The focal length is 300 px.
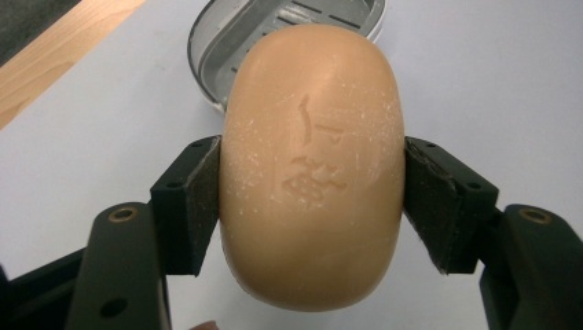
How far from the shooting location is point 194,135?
21.3cm

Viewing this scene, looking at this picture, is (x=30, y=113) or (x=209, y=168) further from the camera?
(x=30, y=113)

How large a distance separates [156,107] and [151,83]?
0.068 feet

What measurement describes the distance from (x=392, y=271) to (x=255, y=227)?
0.144 m

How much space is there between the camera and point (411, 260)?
195mm

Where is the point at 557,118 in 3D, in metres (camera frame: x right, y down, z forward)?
(0.196, -0.034, 0.218)

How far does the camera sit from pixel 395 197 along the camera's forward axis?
3.49 inches

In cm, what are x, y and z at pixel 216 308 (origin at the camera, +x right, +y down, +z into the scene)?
(-4.7, 9.0, 18.7)

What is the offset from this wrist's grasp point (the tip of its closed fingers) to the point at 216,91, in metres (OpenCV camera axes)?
(-0.051, -0.041, 0.076)

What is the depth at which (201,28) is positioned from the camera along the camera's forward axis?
178 millimetres

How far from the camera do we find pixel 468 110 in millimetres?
219

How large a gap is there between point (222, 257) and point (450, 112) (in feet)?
0.630

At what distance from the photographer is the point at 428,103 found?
220 millimetres

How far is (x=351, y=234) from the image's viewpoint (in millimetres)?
80

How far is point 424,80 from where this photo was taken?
225 mm

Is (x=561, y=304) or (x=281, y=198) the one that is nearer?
(x=561, y=304)

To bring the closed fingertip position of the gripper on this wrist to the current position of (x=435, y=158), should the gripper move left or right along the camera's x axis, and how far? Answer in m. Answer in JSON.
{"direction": "right", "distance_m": 0.037}

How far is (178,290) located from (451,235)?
17.2 centimetres

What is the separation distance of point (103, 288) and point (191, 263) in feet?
0.088

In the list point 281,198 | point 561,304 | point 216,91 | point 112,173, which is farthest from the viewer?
point 112,173

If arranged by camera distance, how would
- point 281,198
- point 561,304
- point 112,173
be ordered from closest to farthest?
point 561,304, point 281,198, point 112,173

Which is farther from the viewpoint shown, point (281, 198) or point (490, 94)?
point (490, 94)

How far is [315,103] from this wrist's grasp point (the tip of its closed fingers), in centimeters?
2.8

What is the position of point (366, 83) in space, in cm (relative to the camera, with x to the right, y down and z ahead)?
(2.2, -2.4, 8.8)

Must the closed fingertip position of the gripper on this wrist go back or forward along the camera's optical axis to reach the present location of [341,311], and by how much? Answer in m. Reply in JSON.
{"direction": "forward", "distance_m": 0.080}

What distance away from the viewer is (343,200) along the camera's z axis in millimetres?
80

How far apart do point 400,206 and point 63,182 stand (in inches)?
8.72
